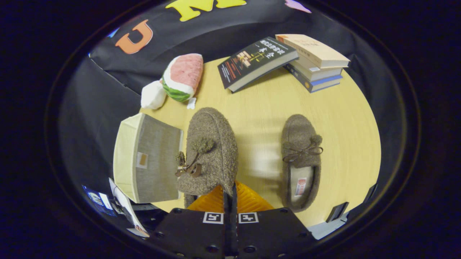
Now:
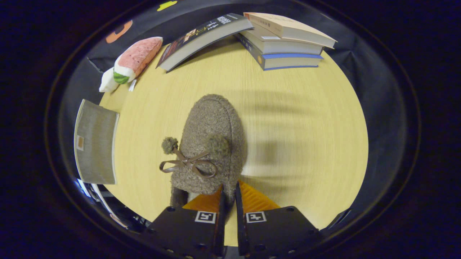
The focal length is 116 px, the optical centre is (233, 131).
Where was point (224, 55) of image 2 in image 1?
[279, 80]
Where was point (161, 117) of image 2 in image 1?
[247, 130]
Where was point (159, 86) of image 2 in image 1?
[230, 104]
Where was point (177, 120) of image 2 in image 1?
[265, 131]
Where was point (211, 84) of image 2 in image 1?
[281, 104]
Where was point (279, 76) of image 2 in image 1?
[319, 96]
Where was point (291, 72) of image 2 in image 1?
[324, 92]
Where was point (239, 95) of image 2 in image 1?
[302, 111]
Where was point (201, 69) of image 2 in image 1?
[267, 91]
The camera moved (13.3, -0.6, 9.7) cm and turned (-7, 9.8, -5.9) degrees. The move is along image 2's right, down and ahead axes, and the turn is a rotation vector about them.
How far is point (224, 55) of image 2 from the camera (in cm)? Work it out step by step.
In image 1: (279, 80)
Lens distortion: too large to triangulate
Estimated depth ~ 22.1 cm
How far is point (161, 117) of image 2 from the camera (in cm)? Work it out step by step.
In image 1: (247, 130)
Lens distortion: too large to triangulate
Estimated depth ~ 20.0 cm
